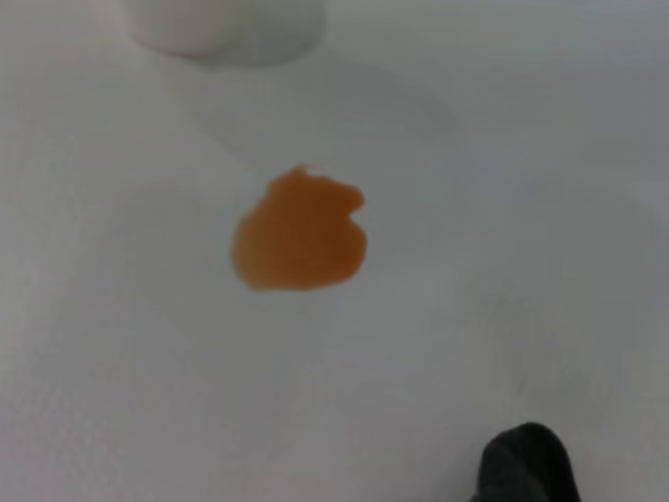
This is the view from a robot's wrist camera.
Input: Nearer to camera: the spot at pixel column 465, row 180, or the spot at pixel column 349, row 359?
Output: spot at pixel column 349, row 359
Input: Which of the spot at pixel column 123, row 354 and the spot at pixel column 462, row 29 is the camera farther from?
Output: spot at pixel column 462, row 29
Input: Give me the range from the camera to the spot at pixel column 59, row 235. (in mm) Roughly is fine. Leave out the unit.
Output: 228
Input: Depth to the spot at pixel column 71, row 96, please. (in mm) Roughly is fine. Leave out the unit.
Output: 259
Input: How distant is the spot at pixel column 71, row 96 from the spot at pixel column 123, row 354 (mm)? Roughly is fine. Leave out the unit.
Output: 106
